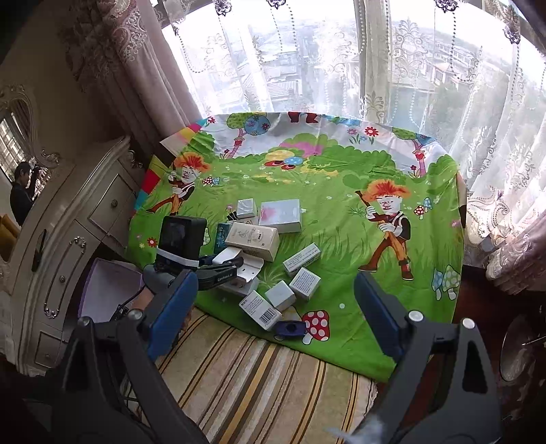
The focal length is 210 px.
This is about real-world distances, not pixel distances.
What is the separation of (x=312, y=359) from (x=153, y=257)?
445 mm

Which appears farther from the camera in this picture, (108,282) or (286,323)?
(108,282)

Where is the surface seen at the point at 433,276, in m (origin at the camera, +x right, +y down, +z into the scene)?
(0.307, 0.126, 0.311)

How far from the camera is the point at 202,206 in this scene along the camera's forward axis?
1.850 feet

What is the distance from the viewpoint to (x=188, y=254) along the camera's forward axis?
0.267 meters

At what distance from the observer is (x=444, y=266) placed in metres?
0.306

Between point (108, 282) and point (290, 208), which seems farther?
point (108, 282)

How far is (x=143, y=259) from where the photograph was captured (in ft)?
1.549

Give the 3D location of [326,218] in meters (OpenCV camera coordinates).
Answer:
(0.112, 0.014, 0.463)

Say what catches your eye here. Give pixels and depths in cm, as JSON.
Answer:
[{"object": "striped cushion", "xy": [256, 376], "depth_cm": 24.3}, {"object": "small boxes", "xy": [304, 283], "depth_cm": 34.3}, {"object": "barcode box", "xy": [259, 309], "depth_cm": 32.9}]

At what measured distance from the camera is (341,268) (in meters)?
0.386

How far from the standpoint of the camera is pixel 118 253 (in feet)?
2.172

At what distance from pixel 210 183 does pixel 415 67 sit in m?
0.744

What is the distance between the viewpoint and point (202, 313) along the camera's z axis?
378 millimetres

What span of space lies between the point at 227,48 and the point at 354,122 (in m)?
0.499

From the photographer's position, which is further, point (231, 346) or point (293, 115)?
point (293, 115)

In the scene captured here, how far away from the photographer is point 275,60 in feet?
1.782

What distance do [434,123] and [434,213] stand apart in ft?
1.030
